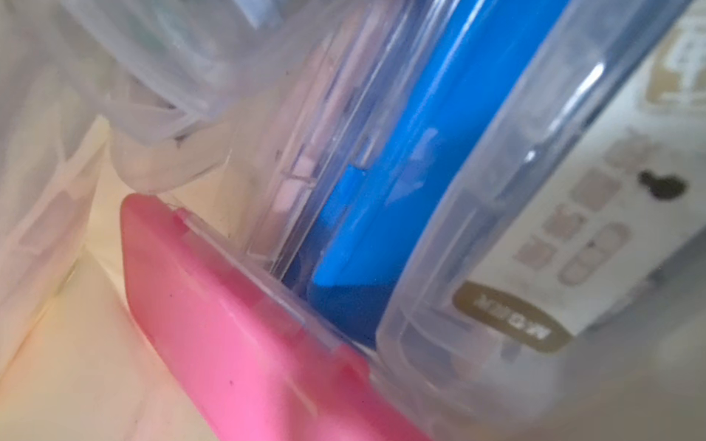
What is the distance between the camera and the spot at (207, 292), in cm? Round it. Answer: 13 centimeters.
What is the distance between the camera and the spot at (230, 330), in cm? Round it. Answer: 12 centimeters.
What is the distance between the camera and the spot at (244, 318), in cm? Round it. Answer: 12 centimeters.
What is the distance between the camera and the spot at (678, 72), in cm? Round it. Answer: 6 centimeters.
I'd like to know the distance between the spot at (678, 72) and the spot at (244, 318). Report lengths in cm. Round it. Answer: 9 centimeters.
